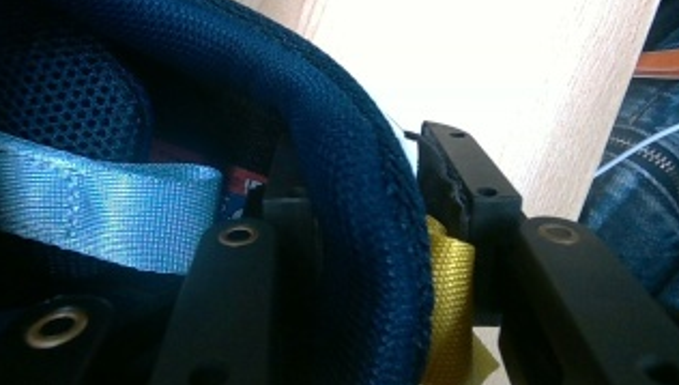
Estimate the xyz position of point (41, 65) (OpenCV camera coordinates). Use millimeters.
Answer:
(-63, -27, 98)

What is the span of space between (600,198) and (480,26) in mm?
93

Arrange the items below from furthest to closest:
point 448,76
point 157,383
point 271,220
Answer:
point 448,76
point 271,220
point 157,383

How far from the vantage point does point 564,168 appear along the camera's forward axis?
16.4 cm

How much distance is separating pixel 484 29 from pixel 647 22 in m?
0.06

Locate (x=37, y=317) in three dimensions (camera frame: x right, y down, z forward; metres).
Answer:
(-0.040, 0.016, 0.062)

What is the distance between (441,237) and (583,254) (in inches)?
0.90

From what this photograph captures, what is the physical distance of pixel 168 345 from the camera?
5.6 centimetres

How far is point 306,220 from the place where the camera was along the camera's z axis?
0.273ft

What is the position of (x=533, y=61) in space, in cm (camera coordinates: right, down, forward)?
(6.7, -4.5, 15.8)

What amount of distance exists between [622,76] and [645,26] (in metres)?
0.02

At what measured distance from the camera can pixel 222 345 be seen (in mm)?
56

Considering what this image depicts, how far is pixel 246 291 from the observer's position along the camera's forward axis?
0.213 ft

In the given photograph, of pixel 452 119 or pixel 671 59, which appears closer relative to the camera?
pixel 452 119

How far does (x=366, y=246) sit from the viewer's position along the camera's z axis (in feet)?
0.25

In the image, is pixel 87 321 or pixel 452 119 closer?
pixel 87 321

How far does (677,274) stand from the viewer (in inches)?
7.00

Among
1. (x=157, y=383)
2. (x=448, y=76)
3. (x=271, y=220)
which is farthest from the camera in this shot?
(x=448, y=76)

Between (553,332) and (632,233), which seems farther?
(632,233)

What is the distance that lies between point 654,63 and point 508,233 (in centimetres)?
17.1

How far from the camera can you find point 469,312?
0.278 ft

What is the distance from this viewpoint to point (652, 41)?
21.9cm
